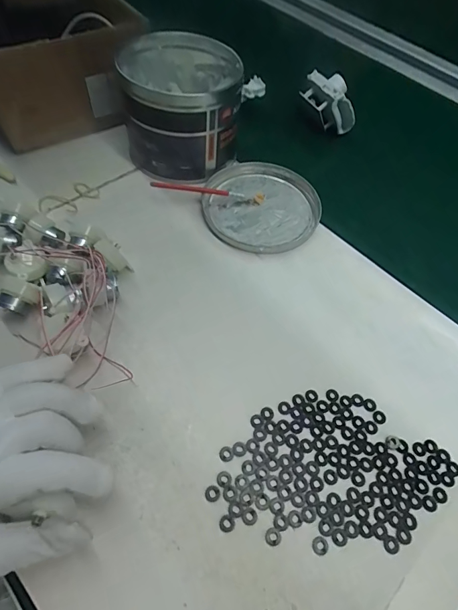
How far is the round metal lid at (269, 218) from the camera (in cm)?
42.2
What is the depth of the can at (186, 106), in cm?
42.8
